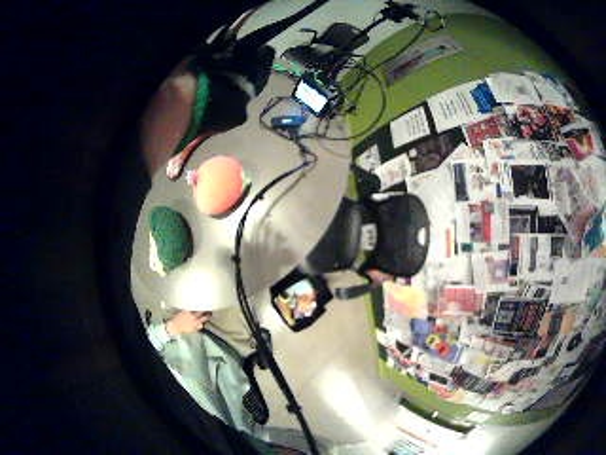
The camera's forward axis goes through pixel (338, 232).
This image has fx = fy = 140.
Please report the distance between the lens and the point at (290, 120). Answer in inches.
13.4
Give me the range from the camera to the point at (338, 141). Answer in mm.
449
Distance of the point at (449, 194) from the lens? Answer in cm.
58.3
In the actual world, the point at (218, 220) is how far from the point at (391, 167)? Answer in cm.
98.4
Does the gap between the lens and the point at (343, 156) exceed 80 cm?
No
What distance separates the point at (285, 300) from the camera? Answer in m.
0.811
